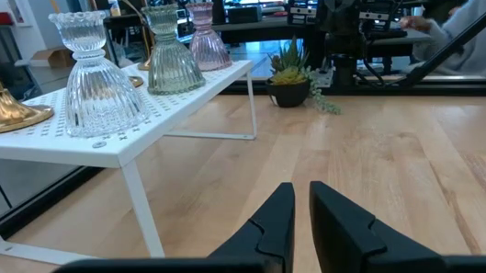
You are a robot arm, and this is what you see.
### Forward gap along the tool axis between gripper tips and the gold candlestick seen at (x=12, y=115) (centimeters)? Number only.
16.1

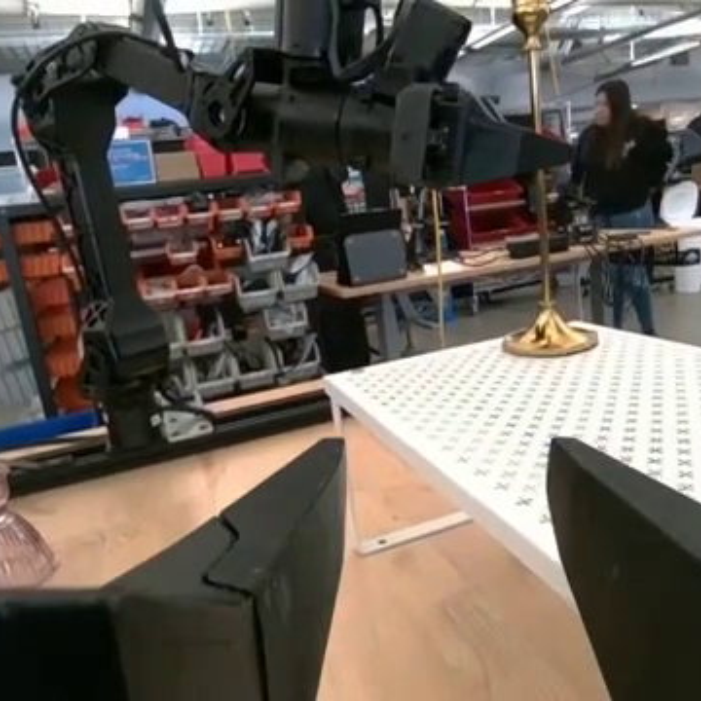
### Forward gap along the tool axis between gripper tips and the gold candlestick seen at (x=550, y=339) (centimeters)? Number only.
31.4

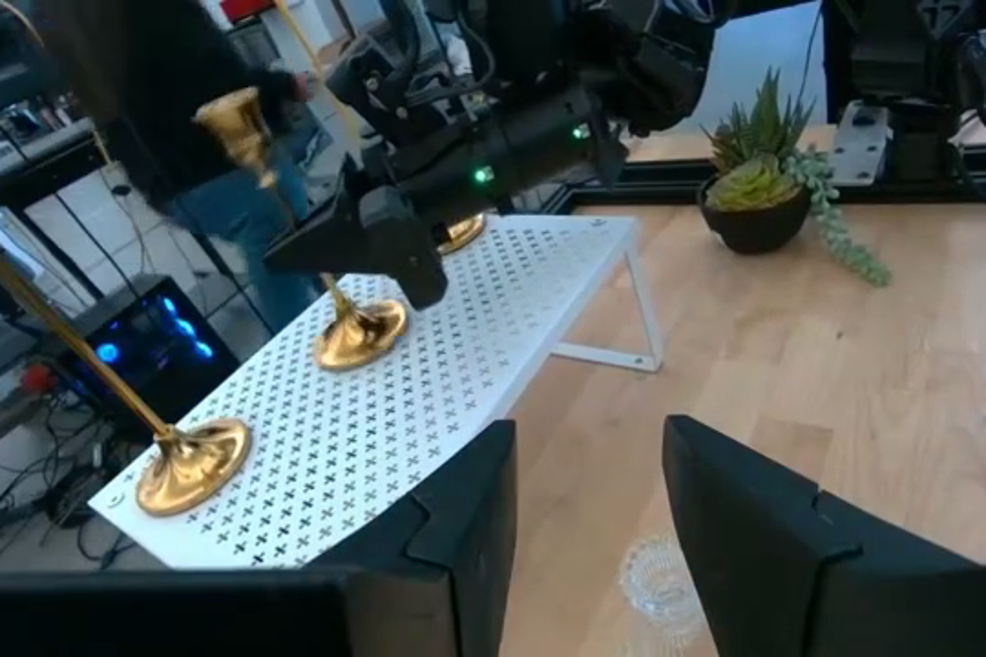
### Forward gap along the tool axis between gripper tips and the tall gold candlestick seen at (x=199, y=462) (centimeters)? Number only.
18.1

